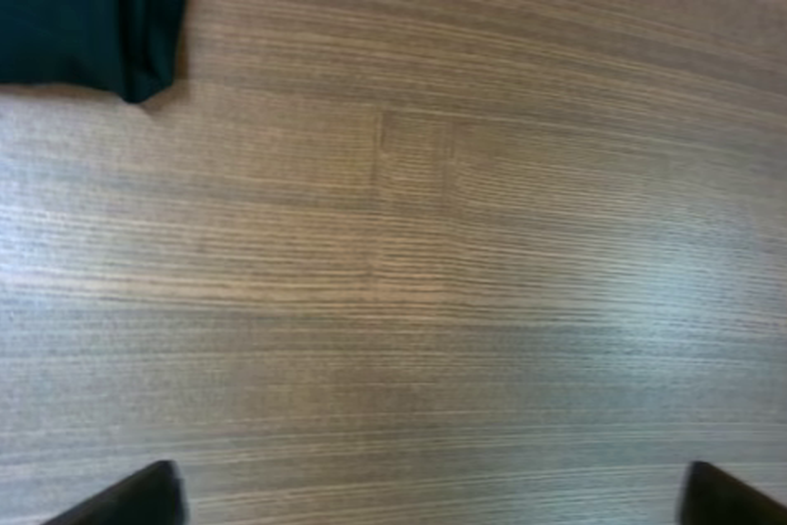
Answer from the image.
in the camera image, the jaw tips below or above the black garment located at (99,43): below
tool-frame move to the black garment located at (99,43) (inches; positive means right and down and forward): [-4.9, -2.8, +5.8]
